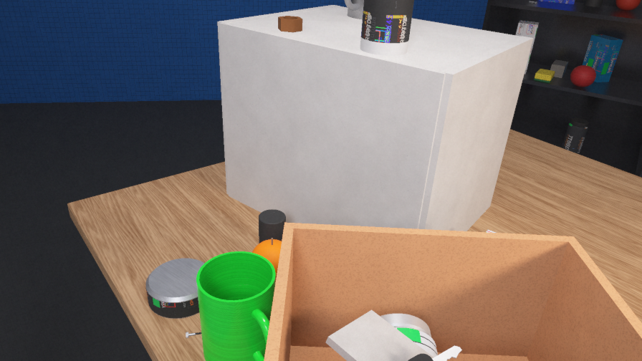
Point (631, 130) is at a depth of 193.3 cm.
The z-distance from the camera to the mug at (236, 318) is 47.8 cm.
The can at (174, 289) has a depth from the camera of 58.7 cm.
